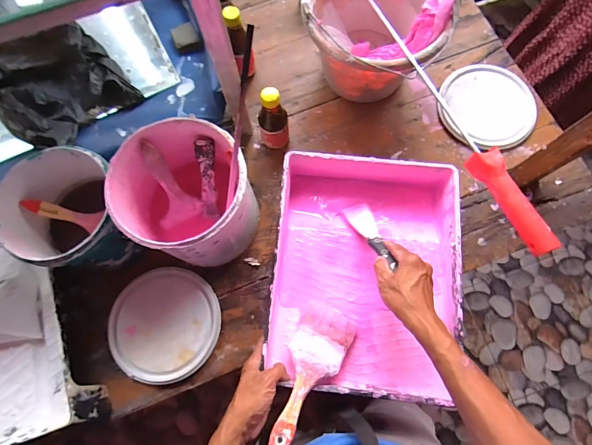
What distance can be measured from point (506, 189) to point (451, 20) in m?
0.30

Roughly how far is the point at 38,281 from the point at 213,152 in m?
0.38

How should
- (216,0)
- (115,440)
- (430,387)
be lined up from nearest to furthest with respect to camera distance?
(216,0), (430,387), (115,440)

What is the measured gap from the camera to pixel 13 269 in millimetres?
552

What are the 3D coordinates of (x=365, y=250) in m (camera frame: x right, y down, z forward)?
(0.113, 0.046, 0.557)

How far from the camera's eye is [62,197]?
56.8 cm

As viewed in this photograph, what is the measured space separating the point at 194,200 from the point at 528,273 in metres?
1.34

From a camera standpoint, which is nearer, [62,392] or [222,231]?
[222,231]

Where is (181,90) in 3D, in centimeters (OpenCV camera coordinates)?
(-21.7, -25.0, 64.7)

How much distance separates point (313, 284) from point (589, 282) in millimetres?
1355

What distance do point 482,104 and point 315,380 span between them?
592mm

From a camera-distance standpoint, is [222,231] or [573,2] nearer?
[222,231]

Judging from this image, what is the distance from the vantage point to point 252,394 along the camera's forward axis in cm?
42.1

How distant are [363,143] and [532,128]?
319mm

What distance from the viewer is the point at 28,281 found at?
0.56 meters

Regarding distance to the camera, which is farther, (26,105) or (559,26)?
(559,26)

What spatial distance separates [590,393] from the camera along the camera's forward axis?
1219mm

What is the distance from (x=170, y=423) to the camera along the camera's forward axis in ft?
4.04

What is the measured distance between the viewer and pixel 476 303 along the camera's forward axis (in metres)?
1.31

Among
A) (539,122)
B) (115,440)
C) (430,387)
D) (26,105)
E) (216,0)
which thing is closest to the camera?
(216,0)

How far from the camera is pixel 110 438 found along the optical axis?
1205 mm

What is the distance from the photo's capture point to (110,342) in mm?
561

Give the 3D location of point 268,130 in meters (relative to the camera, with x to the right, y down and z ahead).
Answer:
(-0.048, -0.159, 0.592)
